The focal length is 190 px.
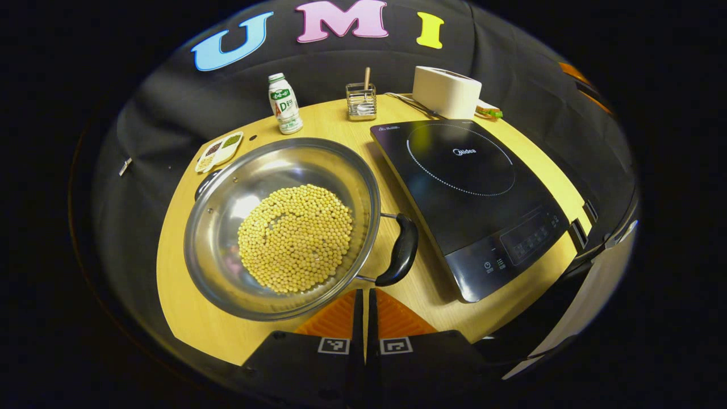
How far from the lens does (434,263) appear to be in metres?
0.208

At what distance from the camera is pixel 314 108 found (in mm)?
524

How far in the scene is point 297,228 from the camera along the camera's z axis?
233mm

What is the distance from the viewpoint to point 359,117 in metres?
0.411

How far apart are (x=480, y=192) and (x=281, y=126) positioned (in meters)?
0.472

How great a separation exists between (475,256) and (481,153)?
0.211 metres

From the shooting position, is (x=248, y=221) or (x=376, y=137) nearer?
(x=248, y=221)

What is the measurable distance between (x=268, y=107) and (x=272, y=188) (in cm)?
52.0

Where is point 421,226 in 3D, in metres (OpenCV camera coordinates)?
(0.080, 0.030, 0.241)

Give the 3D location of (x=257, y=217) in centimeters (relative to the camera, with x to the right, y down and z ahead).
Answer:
(-16.4, 1.6, 24.5)

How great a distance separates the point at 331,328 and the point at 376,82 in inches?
29.14

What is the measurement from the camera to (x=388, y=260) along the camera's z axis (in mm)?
217

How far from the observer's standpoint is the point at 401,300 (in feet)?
0.610

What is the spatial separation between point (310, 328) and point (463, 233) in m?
0.184

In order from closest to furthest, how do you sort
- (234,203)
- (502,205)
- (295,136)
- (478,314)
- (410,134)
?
1. (478,314)
2. (502,205)
3. (234,203)
4. (410,134)
5. (295,136)

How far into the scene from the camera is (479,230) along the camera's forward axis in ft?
0.600

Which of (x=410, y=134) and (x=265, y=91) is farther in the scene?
(x=265, y=91)

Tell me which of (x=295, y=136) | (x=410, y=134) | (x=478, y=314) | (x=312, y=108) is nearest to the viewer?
(x=478, y=314)

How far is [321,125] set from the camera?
1.437ft

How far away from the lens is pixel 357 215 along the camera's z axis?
225 mm

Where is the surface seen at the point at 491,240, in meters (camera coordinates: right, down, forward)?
(0.151, 0.044, 0.174)

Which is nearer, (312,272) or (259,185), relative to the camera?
(312,272)

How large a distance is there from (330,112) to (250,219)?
0.446m
